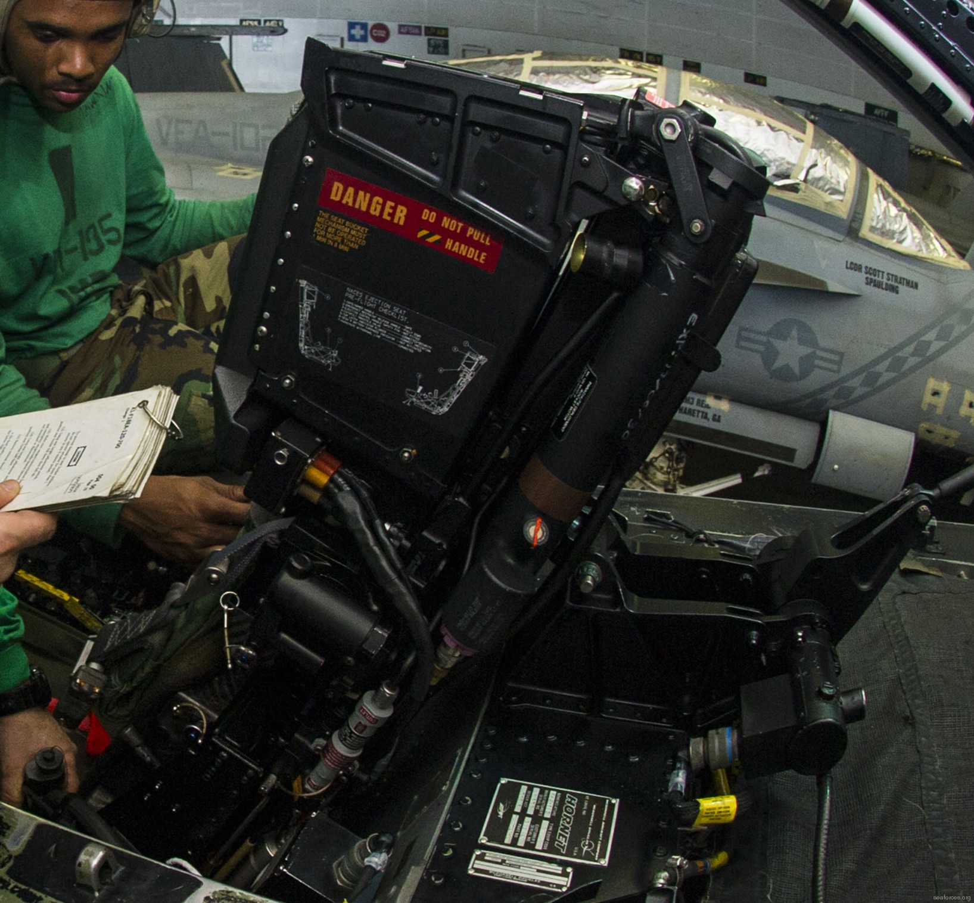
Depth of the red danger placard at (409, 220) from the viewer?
approximately 155 cm

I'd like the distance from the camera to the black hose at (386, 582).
approximately 161 cm

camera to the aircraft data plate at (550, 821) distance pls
approximately 166 cm

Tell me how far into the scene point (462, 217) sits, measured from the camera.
approximately 153 cm

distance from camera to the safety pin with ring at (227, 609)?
approximately 170 cm

